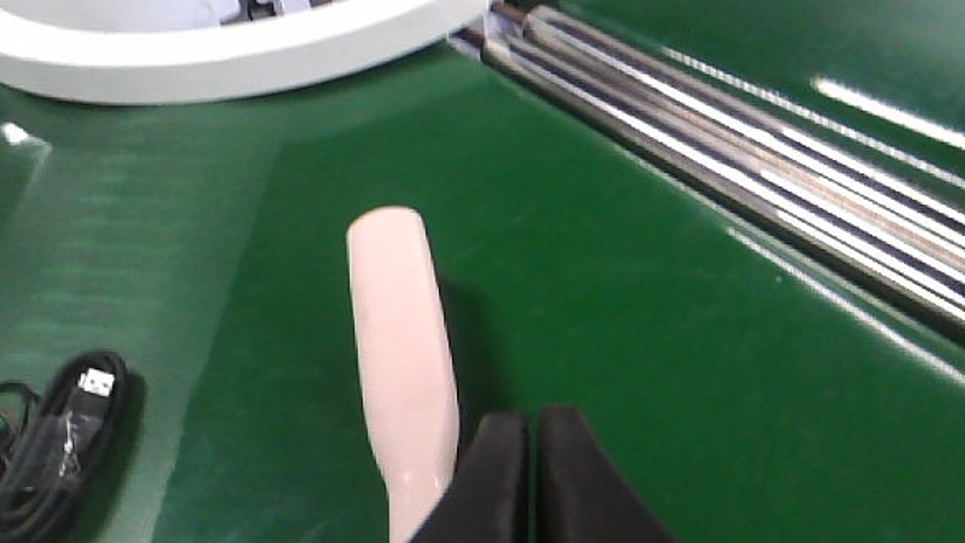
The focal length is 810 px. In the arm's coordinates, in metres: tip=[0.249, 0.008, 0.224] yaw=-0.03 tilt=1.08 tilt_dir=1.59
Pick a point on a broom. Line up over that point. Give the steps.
Broom: at (403, 340)
Going straight down, the gripper lands: below the picture
Error right in the picture: about -0.062 m
Error up in the picture: about 0.140 m
Picture right, in the arm's axes = (cos(yaw), sin(yaw)) = (cos(-0.03), sin(-0.03)) = (1.000, -0.030)
Picture up, in the arm's axes = (-sin(yaw), cos(yaw)) = (0.030, 1.000)
Move = error right * picture right + error up * picture up = -0.062 * (1.000, -0.030) + 0.140 * (0.030, 1.000) = (-0.058, 0.142) m
Target = tip + move = (0.249, 0.008) + (-0.058, 0.142) = (0.191, 0.150) m
Distance to move = sqrt((-0.058)^2 + 0.142^2) = 0.153 m
Lined up before the move (within 0.02 m)? 0.153 >= 0.02, so no
